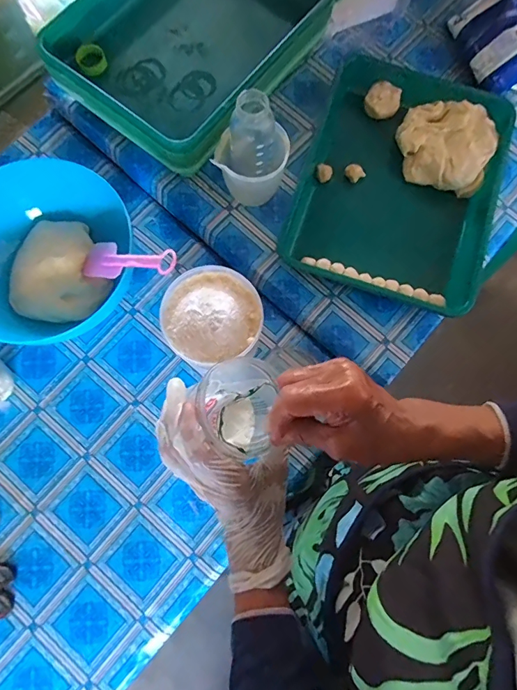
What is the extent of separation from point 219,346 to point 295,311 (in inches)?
5.67

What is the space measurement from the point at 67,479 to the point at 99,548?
9.8 cm

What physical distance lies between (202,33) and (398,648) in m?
0.811

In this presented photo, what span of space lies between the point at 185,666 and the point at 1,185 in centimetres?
114.7

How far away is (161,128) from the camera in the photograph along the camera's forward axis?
58.2 centimetres

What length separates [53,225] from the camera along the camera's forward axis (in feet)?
1.901

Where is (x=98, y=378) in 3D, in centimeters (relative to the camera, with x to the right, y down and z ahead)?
(-22.6, 4.7, 58.5)

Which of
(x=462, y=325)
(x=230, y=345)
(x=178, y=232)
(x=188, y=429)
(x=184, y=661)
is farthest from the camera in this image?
(x=462, y=325)

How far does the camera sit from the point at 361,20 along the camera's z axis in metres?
0.659

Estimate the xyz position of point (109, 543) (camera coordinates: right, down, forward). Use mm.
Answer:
(-194, 259, 538)

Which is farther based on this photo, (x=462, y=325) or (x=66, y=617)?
(x=462, y=325)

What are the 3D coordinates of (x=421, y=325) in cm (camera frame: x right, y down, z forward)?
(22.6, -2.8, 57.3)

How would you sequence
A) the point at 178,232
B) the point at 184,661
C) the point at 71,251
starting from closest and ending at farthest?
the point at 71,251 → the point at 178,232 → the point at 184,661

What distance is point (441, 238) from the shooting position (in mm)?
630

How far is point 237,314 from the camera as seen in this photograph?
0.504 meters

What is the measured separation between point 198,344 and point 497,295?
1238 mm

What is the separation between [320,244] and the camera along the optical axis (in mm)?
649

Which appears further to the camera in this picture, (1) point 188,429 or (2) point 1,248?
(2) point 1,248

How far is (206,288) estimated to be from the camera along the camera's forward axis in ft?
1.664

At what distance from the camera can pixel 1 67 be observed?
3.643 ft

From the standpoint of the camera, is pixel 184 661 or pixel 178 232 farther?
pixel 184 661

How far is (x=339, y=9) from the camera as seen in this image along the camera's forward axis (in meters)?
0.640

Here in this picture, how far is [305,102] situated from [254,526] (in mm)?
609
